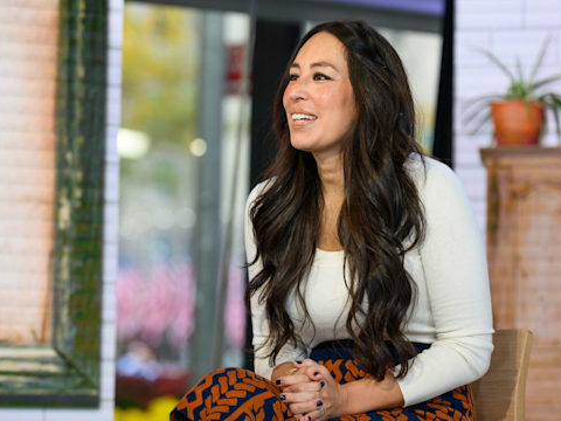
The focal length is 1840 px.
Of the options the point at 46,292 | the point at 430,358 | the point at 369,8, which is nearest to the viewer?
the point at 430,358

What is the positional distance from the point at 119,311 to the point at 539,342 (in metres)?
6.70

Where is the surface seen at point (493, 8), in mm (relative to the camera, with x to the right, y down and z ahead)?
(817, -772, 7056)

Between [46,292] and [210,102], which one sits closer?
[46,292]

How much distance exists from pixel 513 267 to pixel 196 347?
5618mm

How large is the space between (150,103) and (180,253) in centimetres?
133

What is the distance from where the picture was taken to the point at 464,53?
7.19 m

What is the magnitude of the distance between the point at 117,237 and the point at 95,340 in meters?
0.36

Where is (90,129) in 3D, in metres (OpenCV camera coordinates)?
(-0.62, -0.27, 6.03)

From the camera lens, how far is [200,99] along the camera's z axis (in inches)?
530

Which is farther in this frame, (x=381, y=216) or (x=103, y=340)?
(x=103, y=340)

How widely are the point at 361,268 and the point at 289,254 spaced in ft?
0.96

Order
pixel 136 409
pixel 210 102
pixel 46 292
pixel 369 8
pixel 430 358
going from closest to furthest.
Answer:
1. pixel 430 358
2. pixel 46 292
3. pixel 369 8
4. pixel 136 409
5. pixel 210 102

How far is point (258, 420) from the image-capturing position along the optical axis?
10.6 ft

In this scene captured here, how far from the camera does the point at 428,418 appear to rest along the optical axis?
3.55 metres

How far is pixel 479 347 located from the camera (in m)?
3.54

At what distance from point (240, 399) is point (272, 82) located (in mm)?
5633

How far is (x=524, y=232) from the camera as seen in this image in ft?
23.5

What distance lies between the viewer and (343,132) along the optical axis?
3838mm

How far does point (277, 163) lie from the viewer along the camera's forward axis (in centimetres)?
419

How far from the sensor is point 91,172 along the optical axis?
19.7ft

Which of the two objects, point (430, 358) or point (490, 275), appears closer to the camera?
point (430, 358)

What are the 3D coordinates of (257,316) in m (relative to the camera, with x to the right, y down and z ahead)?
(-0.05, 0.23, 4.09)
